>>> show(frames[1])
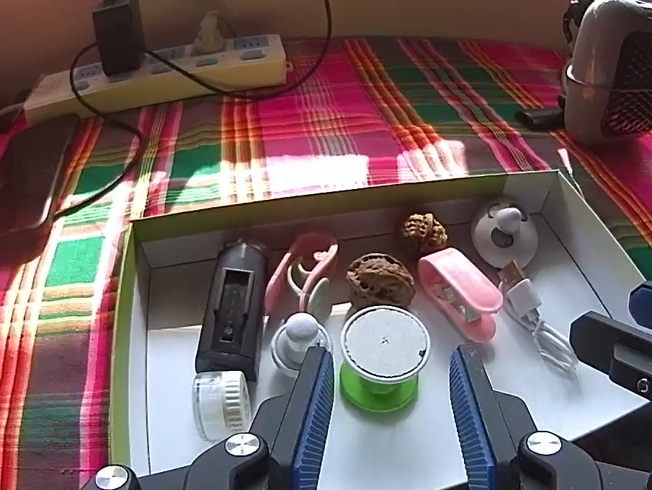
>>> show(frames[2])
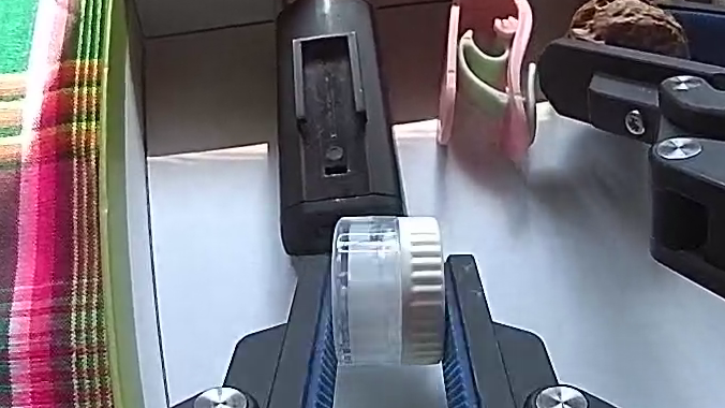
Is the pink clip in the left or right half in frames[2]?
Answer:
right
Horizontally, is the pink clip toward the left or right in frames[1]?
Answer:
right
